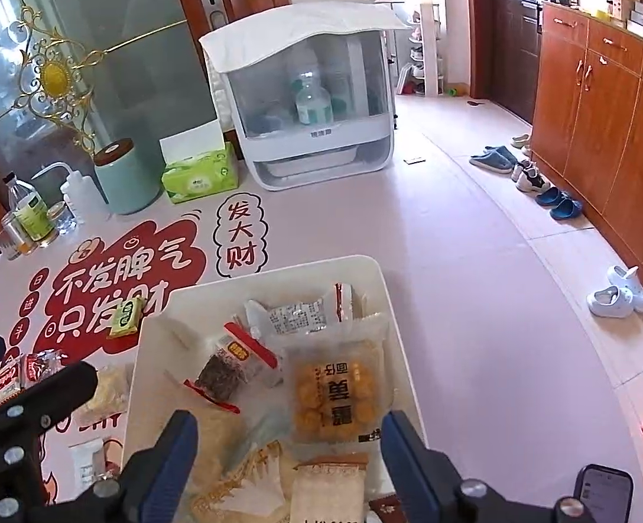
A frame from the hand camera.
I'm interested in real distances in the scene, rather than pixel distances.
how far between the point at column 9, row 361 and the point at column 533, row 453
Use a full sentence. The segment joining the point at column 9, row 361 and the point at column 533, row 453 has a length of 74.9 cm.
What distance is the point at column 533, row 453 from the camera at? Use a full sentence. From where the picture was taken, the point at column 533, row 453 is about 26.7 cm away.
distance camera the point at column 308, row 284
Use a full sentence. From the lens, the point at column 308, row 284 is about 36.8 cm away.
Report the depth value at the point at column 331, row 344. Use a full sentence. The point at column 331, row 344 sits 29.8 cm from the camera.
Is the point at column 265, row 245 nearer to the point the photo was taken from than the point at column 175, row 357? no
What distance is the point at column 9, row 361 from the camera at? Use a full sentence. In this image, the depth of the point at column 9, row 361 is roughly 42.0 cm.
